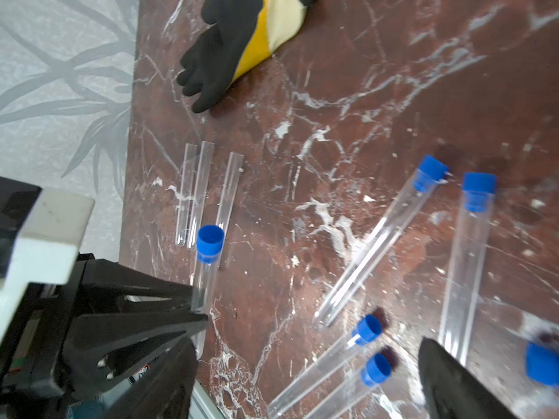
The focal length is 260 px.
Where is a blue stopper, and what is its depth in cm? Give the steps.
Location: (376, 370)
Opposite edges: (363, 382), (387, 360)
Span in the image = √((387 − 363)² + (382 − 360)²) = 33 px
Physical span ≈ 2.3 cm
Distance from the camera = focal length × physical span ÷ span in the image = 260 × 2.3 ÷ 33 = 18.1 cm
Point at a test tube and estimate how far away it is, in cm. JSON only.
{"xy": [418, 189], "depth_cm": 16.8}
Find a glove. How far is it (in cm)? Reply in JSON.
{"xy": [255, 9], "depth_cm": 28.0}
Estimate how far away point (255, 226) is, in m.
0.296
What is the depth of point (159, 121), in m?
0.496
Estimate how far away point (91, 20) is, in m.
0.589
